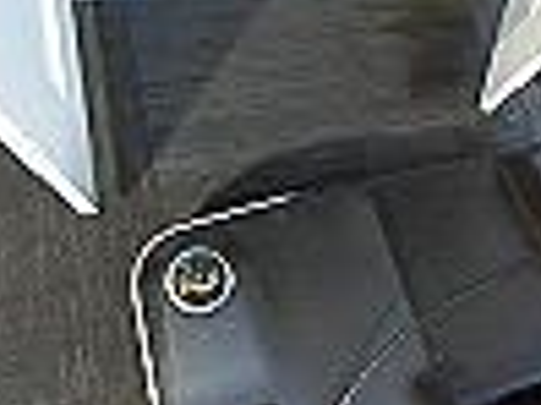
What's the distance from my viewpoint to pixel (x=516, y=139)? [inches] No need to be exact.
32 inches
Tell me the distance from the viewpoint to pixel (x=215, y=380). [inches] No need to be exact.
16 inches
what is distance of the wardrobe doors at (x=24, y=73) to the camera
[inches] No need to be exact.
18 inches
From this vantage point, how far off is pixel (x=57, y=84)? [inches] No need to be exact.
22 inches
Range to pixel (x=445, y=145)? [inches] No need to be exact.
32 inches
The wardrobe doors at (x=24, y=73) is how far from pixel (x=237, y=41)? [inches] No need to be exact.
17 inches
